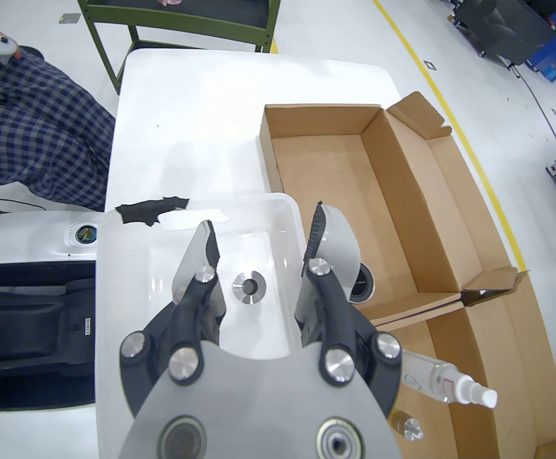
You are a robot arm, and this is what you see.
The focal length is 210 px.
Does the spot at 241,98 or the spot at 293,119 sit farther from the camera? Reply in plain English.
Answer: In terms of distance to the camera, between the spot at 241,98 and the spot at 293,119 the larger belongs to the spot at 241,98.
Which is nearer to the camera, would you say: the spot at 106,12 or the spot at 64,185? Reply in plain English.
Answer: In this photo, of the spot at 106,12 and the spot at 64,185, the one closer to the camera is the spot at 64,185.
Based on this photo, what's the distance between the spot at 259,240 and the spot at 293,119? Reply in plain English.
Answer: In the real scene, the spot at 259,240 and the spot at 293,119 are separated by 203 mm, point to point.
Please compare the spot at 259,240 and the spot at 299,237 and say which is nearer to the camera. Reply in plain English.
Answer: Measured from the camera, the closer of the spot at 259,240 and the spot at 299,237 is the spot at 299,237.
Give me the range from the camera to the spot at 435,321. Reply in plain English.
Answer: The spot at 435,321 appears at a camera distance of 288 mm.
